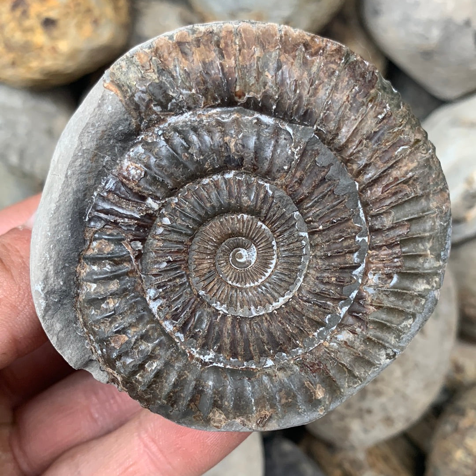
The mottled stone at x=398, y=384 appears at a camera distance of 21 cm.
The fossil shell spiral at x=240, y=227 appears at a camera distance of 14 cm.
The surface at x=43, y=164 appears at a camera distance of 21 cm.
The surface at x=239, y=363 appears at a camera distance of 14 cm.
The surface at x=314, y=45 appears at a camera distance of 14 cm.
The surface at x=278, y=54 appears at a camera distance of 13 cm.
